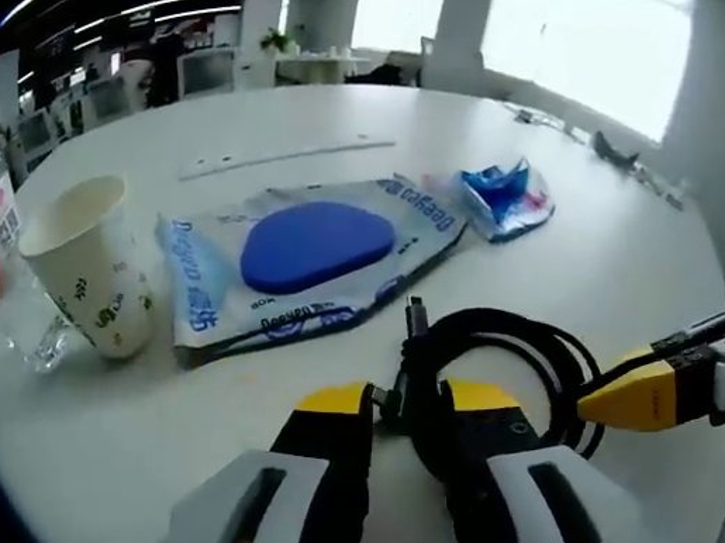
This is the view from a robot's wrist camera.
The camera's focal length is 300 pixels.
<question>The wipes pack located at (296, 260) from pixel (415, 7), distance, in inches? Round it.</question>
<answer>It's about 149 inches.</answer>
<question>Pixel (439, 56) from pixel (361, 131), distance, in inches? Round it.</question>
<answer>It's about 42 inches.</answer>
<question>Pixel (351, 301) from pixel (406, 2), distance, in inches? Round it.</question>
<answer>It's about 156 inches.</answer>
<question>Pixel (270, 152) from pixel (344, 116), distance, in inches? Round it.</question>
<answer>It's about 9 inches.</answer>
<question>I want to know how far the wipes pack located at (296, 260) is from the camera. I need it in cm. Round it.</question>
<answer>I'd say 18 centimeters.</answer>
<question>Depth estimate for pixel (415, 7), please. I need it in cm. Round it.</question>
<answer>240 centimeters.</answer>
